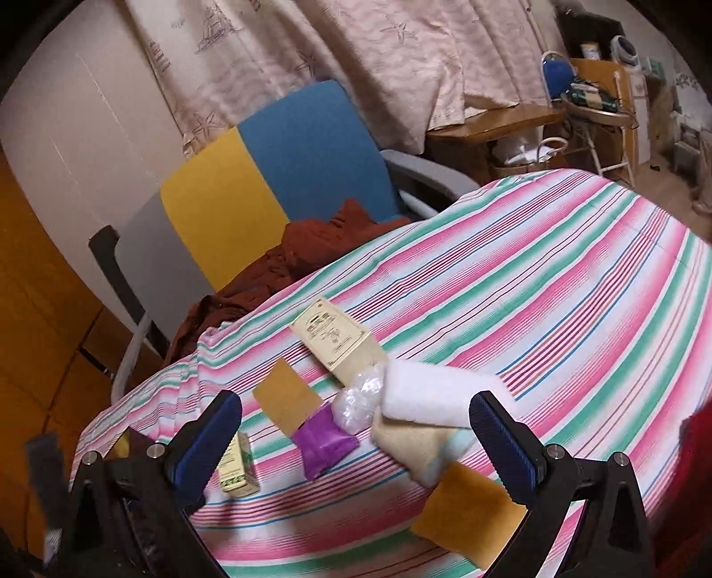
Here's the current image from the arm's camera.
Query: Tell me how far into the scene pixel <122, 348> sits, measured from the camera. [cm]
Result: 113.4
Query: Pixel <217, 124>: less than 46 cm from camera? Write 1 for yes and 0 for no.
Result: 0
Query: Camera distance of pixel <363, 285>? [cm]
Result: 37.1
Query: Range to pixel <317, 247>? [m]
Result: 0.448
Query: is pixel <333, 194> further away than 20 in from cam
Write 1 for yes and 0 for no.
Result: 1
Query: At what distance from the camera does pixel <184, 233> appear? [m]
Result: 0.818
